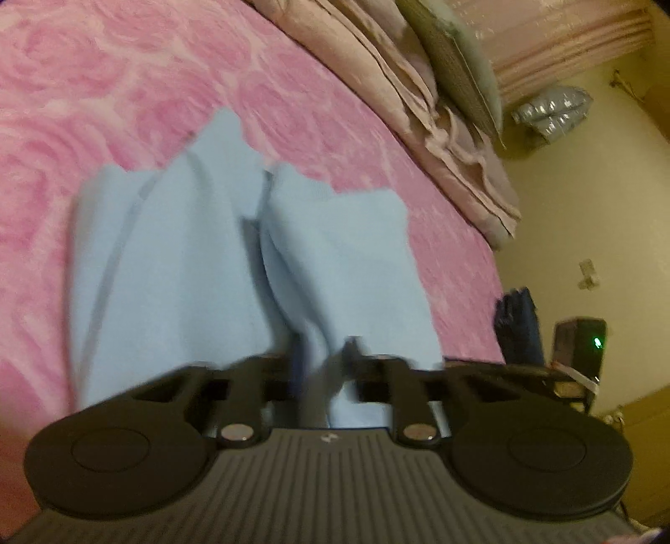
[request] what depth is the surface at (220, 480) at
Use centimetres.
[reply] Roughly 4.5 cm.
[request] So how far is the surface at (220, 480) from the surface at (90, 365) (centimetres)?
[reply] About 7.7 cm.
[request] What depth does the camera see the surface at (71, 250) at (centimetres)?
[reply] It's about 10.6 cm away.
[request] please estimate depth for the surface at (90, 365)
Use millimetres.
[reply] It's about 84 mm away.
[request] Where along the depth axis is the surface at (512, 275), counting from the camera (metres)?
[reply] I'd say 1.781 m.
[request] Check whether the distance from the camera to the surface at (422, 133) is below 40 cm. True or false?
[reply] False.
